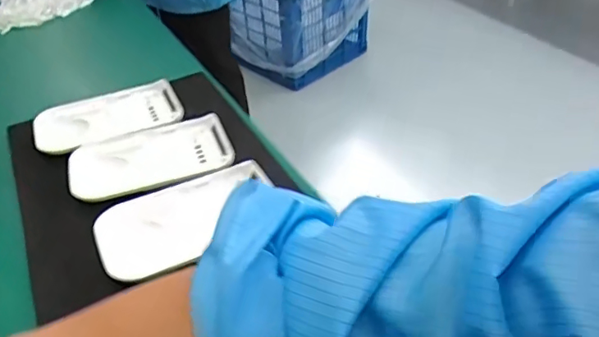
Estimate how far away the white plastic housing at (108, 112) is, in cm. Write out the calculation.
Endpoints: (33, 138), (176, 96)
Physical span ≈ 17.4 cm
Apparent span = √((176 − 33)² + (138 − 96)²) = 149 px
Focal length ≈ 530 px
Depth = focal length × physical span / apparent span = 530 × 17.4 / 149 = 61.9 cm
